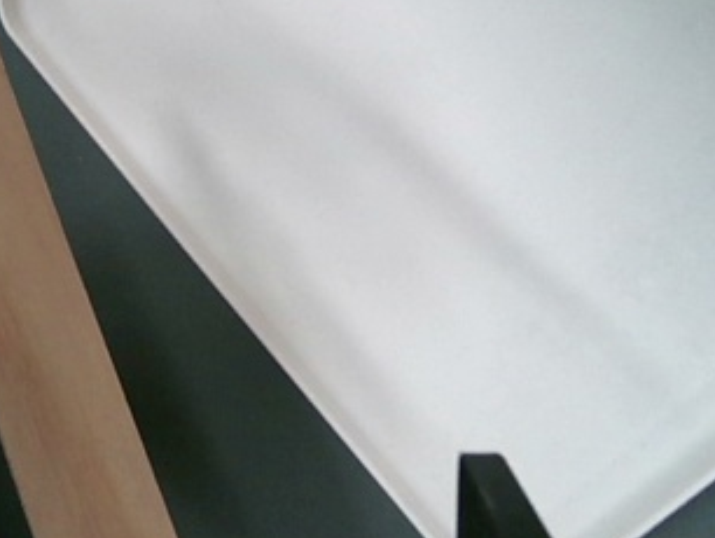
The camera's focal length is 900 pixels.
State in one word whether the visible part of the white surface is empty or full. Empty
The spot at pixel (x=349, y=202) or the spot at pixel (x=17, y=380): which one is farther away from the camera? spot at pixel (x=349, y=202)
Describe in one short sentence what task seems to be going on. The gripper seems to be working over an empty white tray, but the exact task isn't clear.
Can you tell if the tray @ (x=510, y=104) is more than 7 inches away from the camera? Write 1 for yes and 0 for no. 1
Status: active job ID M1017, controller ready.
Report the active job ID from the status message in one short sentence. The active job ID is M1017.
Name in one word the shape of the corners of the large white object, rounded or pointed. Rounded
